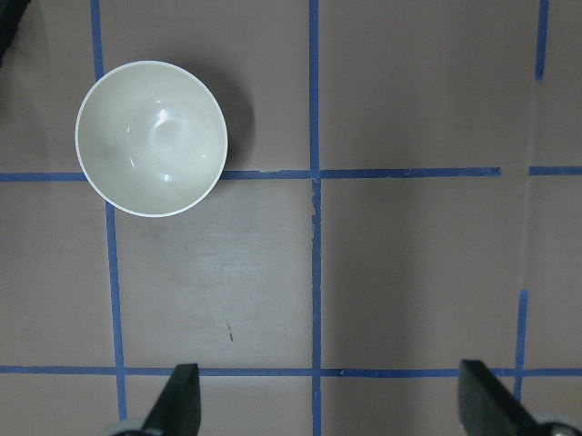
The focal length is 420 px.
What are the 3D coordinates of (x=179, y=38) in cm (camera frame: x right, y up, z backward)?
(-12.6, 20.2, -46.8)

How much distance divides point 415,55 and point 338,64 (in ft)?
0.274

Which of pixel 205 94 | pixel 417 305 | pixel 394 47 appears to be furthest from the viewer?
pixel 417 305

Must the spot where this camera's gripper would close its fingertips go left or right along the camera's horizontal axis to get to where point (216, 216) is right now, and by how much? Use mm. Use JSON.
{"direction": "left", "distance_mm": 102}

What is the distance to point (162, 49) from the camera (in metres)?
0.471

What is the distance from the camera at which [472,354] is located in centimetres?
50.5

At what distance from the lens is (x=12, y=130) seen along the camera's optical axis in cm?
48.6

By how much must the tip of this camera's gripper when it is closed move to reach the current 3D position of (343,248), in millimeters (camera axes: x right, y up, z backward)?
(46, 24, -333)

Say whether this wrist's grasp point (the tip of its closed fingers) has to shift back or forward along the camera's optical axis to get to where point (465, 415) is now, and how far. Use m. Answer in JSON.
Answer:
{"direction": "back", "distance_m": 0.021}

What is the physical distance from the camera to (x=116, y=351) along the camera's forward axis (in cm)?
51.9

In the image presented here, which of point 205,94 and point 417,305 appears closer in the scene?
point 205,94

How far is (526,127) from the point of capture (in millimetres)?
467

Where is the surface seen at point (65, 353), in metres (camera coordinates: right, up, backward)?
(-0.283, -0.166, -0.521)

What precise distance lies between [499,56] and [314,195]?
0.826 feet

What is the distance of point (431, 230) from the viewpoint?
0.486 m

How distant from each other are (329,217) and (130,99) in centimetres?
25.2

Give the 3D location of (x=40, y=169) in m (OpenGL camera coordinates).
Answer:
(-0.295, 0.059, -0.492)

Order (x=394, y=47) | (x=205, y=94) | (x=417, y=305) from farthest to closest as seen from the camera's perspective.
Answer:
(x=417, y=305)
(x=394, y=47)
(x=205, y=94)

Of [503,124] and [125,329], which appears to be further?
[125,329]

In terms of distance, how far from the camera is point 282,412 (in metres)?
0.523

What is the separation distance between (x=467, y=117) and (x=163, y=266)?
1.278 feet

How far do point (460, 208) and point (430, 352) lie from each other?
0.580 feet

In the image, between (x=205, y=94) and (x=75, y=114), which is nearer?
(x=205, y=94)

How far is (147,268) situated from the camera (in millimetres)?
505

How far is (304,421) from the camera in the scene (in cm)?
52.3

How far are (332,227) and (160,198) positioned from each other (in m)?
0.197

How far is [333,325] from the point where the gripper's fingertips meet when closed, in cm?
35.4
